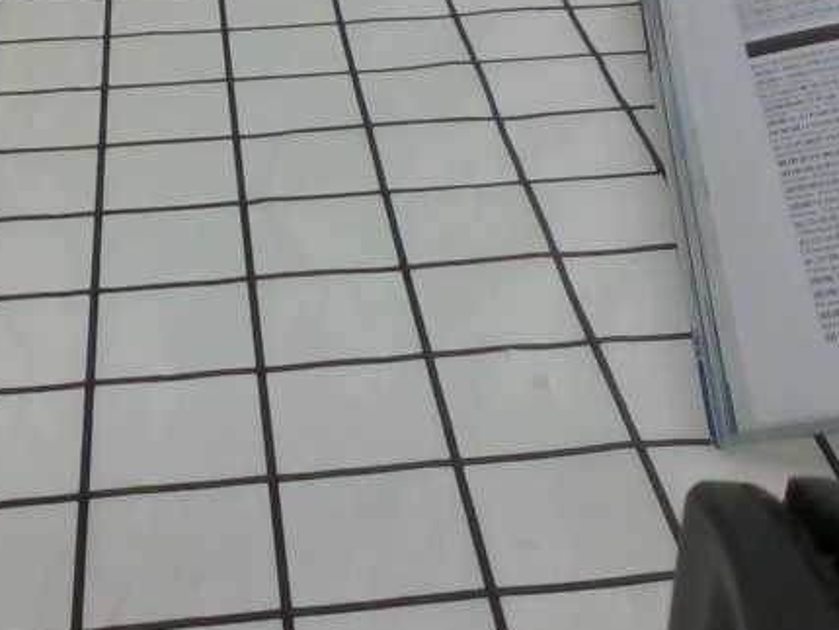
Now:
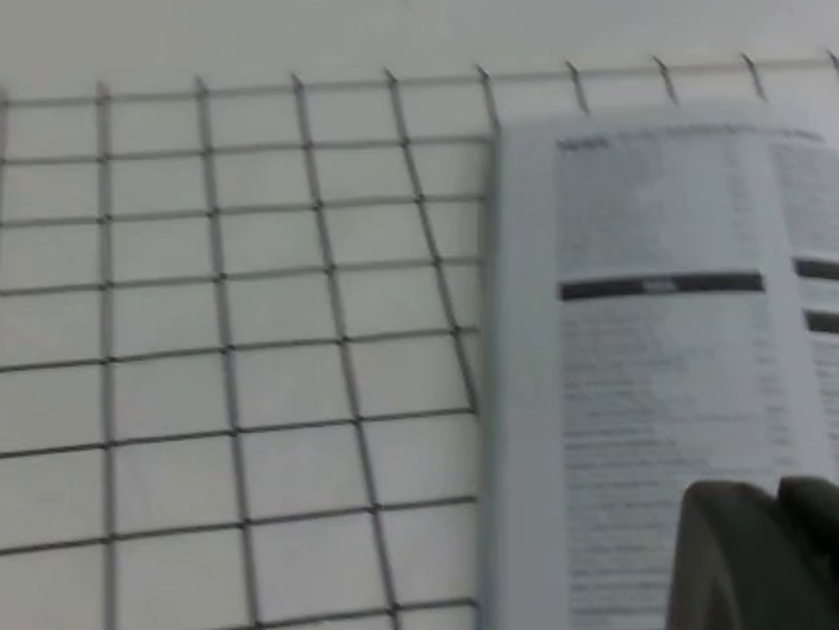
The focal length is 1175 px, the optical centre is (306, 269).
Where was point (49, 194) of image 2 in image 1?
[166, 13]
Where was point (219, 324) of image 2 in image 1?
[359, 107]
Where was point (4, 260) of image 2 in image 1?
[123, 62]
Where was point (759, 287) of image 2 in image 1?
out of view
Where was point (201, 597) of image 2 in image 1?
[364, 327]
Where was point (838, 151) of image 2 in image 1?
out of view
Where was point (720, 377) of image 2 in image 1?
out of view
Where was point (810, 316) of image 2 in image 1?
out of view
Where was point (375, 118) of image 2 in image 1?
out of view
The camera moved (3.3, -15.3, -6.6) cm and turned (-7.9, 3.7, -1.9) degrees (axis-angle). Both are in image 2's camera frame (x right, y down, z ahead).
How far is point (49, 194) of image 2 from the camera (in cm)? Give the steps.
In image 1: (166, 13)
Lens distortion: small
Corrected for the turn = (166, 13) rotated by (7.9, -3.7, 1.9) degrees = (93, -173)
Parallax in y = -173 - 194 = -367 px
Pixels from centre = -173 - 269 = -442 px
Depth = (focal length · move down - pixels from centre · move ahead) / parallax = (1175 · (-15.3) - (-442) · (-6.6)) / (-367) = (-17977.5 - 2917.2) / (-367) = -20894.7 / (-367) = 56.9 cm
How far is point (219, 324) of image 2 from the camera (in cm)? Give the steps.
In image 1: (359, 107)
Lens distortion: small
Corrected for the turn = (359, 107) rotated by (7.9, -3.7, 1.9) degrees = (292, -62)
Parallax in y = -62 - 324 = -386 px
Pixels from centre = -62 - 269 = -331 px
Depth = (focal length · move down - pixels from centre · move ahead) / parallax = (1175 · (-15.3) - (-331) · (-6.6)) / (-386) = (-17977.5 - 2184.6) / (-386) = -20162.1 / (-386) = 52.2 cm
